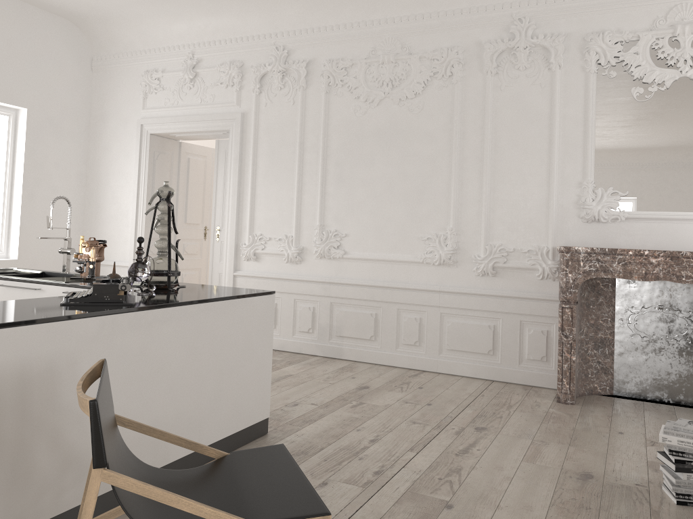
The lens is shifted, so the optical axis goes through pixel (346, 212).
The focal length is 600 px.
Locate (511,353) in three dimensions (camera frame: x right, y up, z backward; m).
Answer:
(1.48, -1.27, -5.34)

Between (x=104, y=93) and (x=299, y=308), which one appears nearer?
(x=299, y=308)

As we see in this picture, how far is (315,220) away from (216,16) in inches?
104

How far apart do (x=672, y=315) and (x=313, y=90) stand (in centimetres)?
400

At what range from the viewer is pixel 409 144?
588 centimetres

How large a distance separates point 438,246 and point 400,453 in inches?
98.5

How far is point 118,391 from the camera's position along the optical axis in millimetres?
2621

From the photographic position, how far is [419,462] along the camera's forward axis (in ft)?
11.0

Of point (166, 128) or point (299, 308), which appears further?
point (166, 128)

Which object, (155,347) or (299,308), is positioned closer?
(155,347)

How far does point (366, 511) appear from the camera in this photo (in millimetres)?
2721

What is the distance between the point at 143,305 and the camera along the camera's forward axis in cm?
277

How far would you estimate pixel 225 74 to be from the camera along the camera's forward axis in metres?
6.86

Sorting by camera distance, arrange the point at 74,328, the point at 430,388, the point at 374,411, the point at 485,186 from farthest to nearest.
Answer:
1. the point at 485,186
2. the point at 430,388
3. the point at 374,411
4. the point at 74,328

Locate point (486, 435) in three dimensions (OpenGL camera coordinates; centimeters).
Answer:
(90, -145, -386)

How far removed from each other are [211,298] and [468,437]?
1.89 metres

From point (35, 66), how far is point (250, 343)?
17.6ft

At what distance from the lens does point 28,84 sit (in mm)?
7026

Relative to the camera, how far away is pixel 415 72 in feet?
19.3

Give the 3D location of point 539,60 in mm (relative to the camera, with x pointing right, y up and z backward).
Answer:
(1732, 1363, -5382)

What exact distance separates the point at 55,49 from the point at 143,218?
2343 mm

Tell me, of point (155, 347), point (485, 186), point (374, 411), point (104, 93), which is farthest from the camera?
point (104, 93)

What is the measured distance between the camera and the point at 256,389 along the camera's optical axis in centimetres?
359
